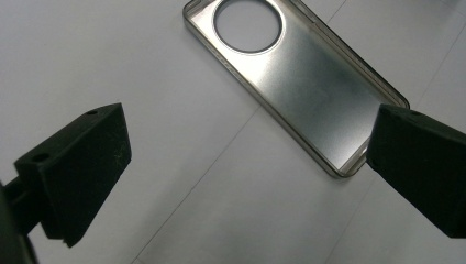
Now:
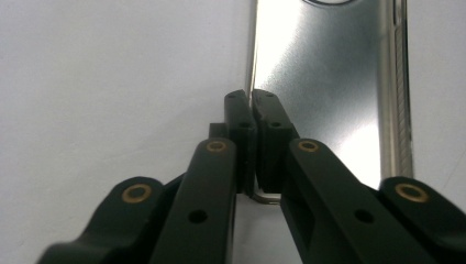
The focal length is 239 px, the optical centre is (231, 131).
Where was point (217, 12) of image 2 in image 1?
[180, 84]
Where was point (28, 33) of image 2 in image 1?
[54, 111]
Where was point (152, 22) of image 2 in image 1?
[135, 96]
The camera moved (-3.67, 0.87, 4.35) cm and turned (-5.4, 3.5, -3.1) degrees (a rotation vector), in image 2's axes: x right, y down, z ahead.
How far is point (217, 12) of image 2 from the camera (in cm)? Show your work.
Match in image 1: (180, 84)
Lens distortion: small
Without the rotation = (180, 84) rotated by (5.4, -3.5, 3.1) degrees = (166, 56)
Disparity in x = 166 - 217 = -51 px
Pixels from centre = 166 - 231 = -65 px
Depth = (focal length · move right - pixels from centre · move ahead) / disparity = (239 · (-3.67) - (-65) · 4.35) / (-51) = (-877.13 - (-282.75)) / (-51) = -594.38 / (-51) = 11.7 cm
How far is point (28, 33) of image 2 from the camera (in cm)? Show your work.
Match in image 1: (54, 111)
Lens distortion: small
Without the rotation = (54, 111) rotated by (5.4, -3.5, 3.1) degrees = (29, 76)
Disparity in y = 76 - 33 = 43 px
Pixels from centre = 76 - 131 = -55 px
Depth = (focal length · move down - pixels from centre · move ahead) / disparity = (239 · 0.87 - (-55) · 4.35) / 43 = (207.93 - (-239.25)) / 43 = 447.18 / 43 = 10.4 cm
